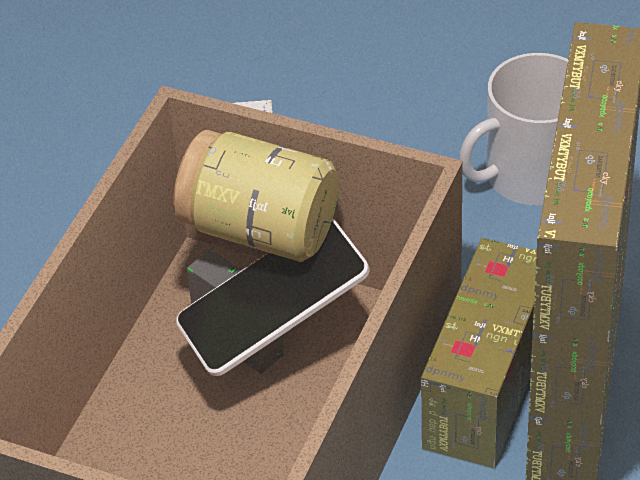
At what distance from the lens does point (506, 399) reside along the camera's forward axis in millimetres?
1611

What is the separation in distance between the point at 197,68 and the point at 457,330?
478mm

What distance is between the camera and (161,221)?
5.738 ft

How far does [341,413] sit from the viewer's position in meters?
1.477

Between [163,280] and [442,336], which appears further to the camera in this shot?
[163,280]

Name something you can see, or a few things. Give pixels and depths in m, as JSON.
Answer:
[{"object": "mug", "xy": [517, 137], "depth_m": 1.774}, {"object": "phone", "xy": [268, 301], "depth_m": 1.643}]

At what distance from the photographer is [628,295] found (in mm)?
1752

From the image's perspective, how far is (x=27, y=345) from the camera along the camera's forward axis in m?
1.554

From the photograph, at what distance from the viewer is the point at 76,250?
1596 millimetres

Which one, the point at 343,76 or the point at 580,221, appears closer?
the point at 580,221

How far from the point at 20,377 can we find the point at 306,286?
0.781 feet

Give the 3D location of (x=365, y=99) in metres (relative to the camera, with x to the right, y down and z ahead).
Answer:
(0.042, -0.130, 1.930)

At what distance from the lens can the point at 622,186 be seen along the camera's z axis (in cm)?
143.3

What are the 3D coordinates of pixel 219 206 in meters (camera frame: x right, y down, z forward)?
(-0.078, -0.026, 1.609)

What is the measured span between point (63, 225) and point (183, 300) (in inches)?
5.73

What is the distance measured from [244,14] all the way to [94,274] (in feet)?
1.517

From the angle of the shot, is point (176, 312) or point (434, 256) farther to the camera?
point (176, 312)

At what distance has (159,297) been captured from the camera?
176.9 centimetres
